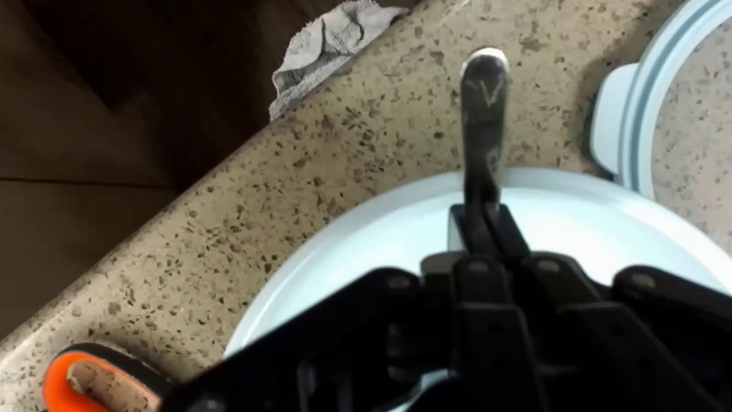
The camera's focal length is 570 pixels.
Which is farther from the spot the photo was taken from, point (502, 211) or point (513, 153)?

point (513, 153)

Depth to point (3, 294), please.

approx. 44.1 cm

quick q: point (613, 326) farther from cam than point (414, 195)?

no

Estimate how far point (513, 153) lies from point (502, 211) in the physical scene.

approx. 9.3 cm

Camera distance of point (192, 233)?

approx. 25.2 cm

Would you say point (599, 167) sits under 14 cm away from the camera?

no

